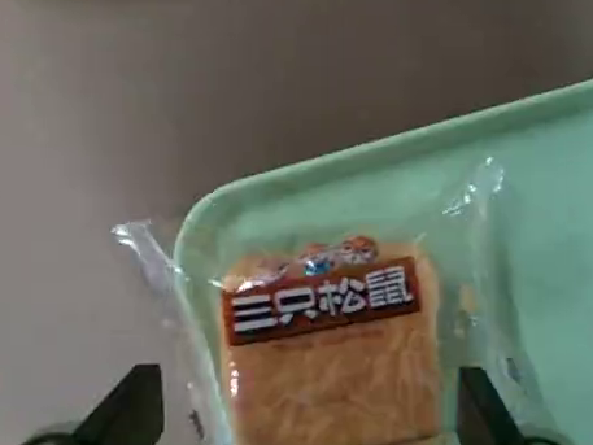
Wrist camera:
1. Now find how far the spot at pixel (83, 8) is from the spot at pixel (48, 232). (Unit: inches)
3.5 in.
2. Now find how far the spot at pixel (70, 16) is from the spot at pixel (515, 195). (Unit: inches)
7.4 in.
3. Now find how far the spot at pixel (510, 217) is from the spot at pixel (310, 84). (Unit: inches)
3.8 in.
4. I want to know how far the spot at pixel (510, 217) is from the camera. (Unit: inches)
7.7 in.
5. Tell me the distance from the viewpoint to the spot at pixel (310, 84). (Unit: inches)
7.7 in.
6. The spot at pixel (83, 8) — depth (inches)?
7.8 in.
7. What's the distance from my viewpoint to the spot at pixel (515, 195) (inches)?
7.7 in.
